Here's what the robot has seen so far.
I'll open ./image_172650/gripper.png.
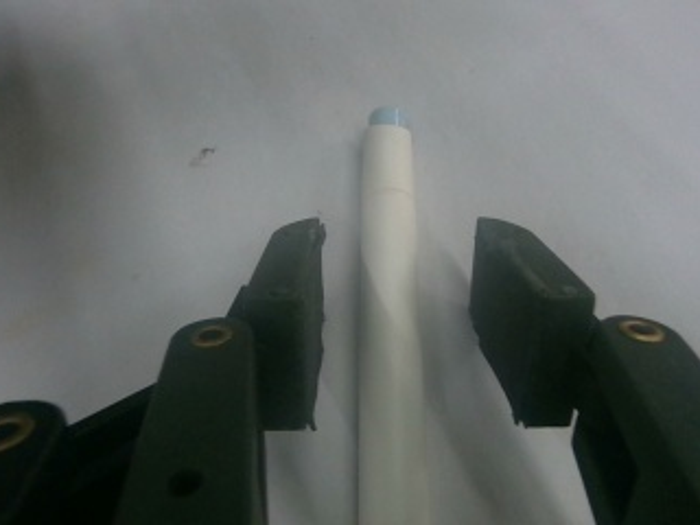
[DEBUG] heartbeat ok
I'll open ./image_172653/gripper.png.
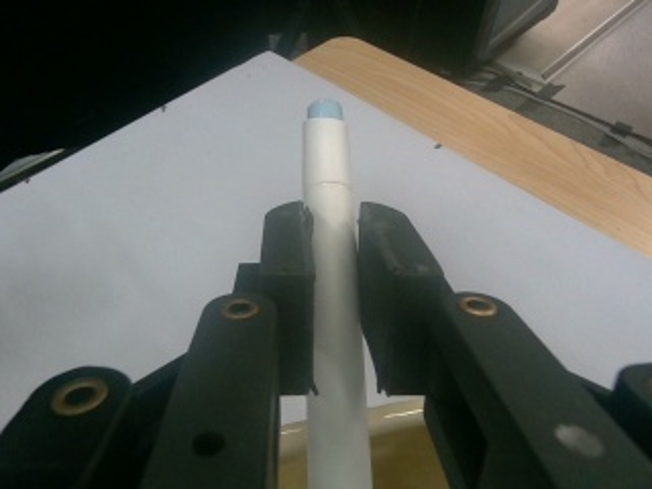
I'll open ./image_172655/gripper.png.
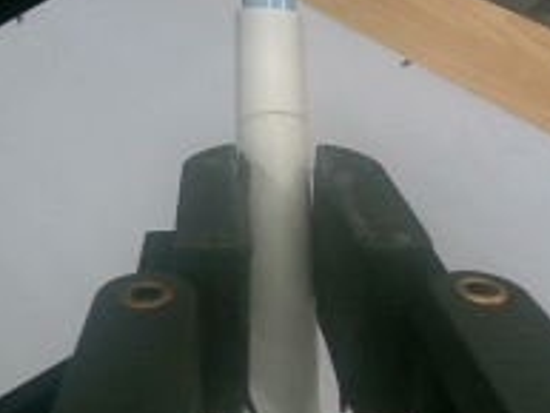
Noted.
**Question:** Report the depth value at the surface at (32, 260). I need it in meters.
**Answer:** 0.271

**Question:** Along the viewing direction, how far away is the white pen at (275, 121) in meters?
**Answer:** 0.098

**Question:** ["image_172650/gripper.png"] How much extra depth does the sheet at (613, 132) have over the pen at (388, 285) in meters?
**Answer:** 0.034

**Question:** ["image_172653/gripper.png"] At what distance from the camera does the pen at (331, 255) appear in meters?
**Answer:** 0.093

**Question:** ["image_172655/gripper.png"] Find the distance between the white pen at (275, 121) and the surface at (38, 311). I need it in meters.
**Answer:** 0.195

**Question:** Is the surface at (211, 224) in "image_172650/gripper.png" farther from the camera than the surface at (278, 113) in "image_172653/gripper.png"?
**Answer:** no

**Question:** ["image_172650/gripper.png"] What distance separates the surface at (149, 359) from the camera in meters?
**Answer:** 0.104

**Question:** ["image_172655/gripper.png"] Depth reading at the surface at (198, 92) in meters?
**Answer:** 0.334

